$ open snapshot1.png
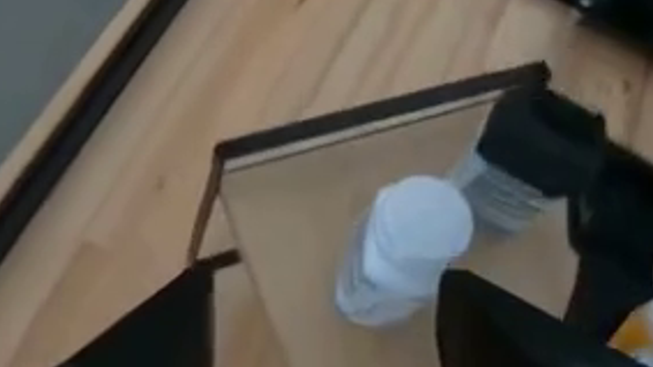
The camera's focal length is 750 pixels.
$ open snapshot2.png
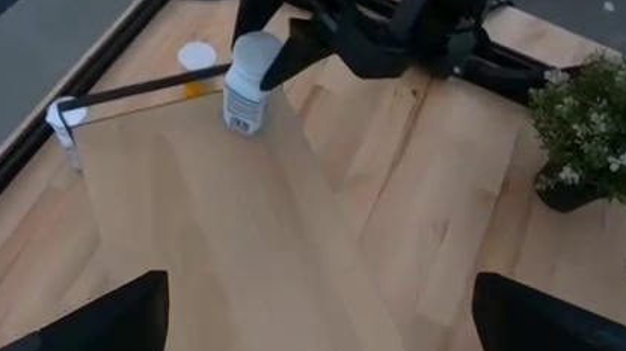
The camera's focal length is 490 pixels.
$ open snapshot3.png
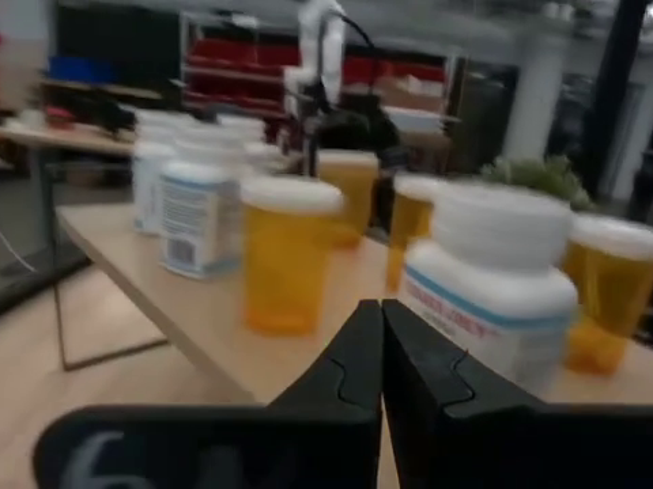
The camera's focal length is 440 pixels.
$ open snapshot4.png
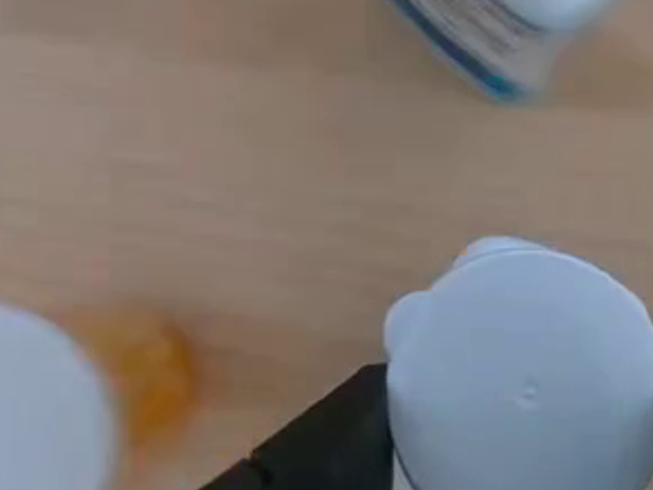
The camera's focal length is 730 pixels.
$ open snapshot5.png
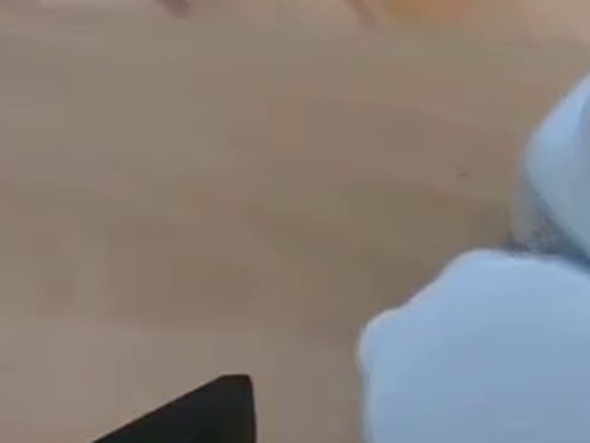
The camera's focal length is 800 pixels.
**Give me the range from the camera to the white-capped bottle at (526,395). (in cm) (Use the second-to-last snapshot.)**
9.3 cm

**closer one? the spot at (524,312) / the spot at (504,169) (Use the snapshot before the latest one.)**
the spot at (524,312)

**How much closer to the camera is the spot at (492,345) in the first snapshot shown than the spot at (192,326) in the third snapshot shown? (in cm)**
10.7 cm

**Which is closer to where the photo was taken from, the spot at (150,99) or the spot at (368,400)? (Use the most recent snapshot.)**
the spot at (368,400)

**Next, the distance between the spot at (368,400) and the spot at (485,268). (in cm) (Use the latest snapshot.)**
2.2 cm

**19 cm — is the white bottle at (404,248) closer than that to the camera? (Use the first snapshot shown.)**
no

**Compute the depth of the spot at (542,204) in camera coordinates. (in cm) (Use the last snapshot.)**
12.4 cm

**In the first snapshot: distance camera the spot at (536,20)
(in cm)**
70.0 cm

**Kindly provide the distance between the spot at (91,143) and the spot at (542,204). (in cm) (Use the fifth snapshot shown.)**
12.3 cm

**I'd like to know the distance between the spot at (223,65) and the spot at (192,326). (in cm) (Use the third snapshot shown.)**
345.4 cm

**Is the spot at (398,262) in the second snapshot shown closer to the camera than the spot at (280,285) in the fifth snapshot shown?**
no

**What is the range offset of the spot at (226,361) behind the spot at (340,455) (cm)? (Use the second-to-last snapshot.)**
10.8 cm

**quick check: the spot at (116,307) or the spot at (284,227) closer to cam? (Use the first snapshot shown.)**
the spot at (284,227)

